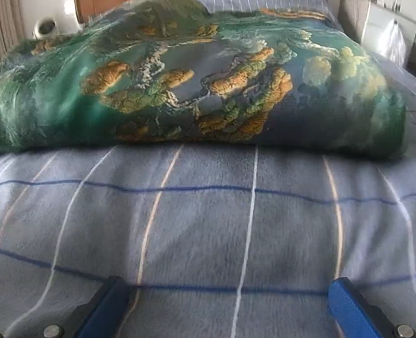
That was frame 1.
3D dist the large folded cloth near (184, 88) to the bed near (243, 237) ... 9 centimetres
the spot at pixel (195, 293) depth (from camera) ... 9 centimetres
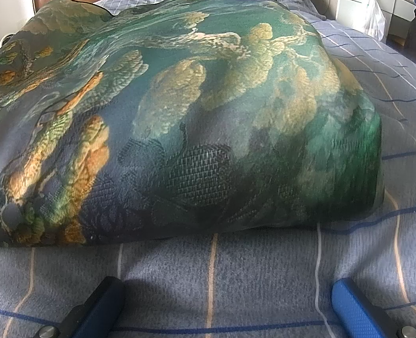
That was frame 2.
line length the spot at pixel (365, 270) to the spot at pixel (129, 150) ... 11 centimetres
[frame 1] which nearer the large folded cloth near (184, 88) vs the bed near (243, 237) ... the bed
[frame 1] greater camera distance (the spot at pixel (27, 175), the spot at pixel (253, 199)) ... the spot at pixel (27, 175)
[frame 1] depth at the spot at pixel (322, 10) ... 126 centimetres
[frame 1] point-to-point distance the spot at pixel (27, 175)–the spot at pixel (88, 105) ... 7 centimetres
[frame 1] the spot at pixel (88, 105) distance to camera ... 15 centimetres
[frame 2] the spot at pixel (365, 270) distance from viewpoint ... 9 centimetres
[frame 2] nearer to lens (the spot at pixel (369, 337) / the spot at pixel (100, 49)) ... the spot at pixel (369, 337)
